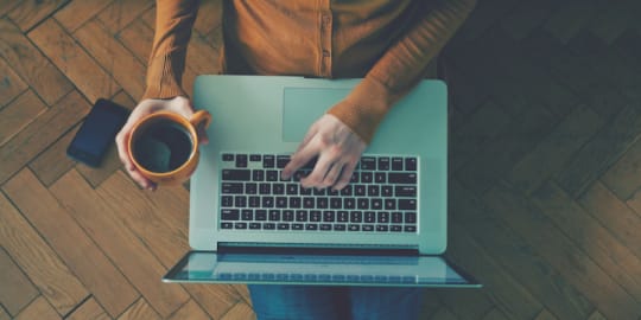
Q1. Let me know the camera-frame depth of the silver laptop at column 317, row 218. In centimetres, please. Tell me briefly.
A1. It's 93.5 cm away.

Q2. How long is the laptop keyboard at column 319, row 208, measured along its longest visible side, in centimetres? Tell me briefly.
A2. Estimated 27.5 cm.

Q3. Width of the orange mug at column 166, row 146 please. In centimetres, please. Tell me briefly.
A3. I'd put it at 9.6 cm.

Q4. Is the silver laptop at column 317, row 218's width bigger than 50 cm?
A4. No

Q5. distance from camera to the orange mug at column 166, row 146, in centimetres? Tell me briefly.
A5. Somewhere near 86.3 cm.

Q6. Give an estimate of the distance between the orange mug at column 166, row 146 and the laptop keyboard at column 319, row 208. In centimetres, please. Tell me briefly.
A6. Just about 22.9 cm.

